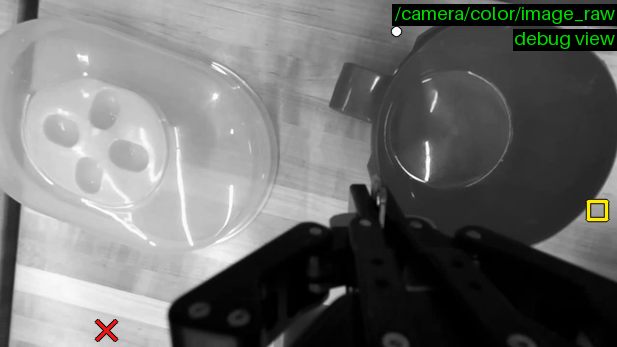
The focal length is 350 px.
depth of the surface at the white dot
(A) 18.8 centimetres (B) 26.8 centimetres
B
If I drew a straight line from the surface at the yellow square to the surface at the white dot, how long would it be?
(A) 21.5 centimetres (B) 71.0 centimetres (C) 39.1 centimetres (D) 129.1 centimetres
A
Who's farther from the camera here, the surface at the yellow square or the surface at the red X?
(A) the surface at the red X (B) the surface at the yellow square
A
